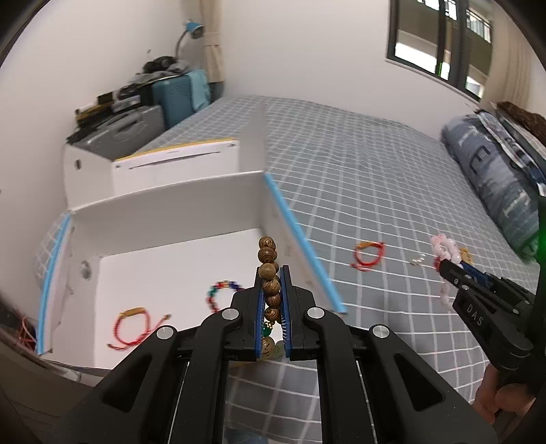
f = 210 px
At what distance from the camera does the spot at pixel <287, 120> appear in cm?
91cm from the camera.
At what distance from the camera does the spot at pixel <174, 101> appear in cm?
84cm from the camera.
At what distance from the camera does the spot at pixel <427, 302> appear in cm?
28cm from the camera.
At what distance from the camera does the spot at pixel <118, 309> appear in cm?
24cm from the camera.
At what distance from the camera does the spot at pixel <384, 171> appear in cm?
65cm from the camera.
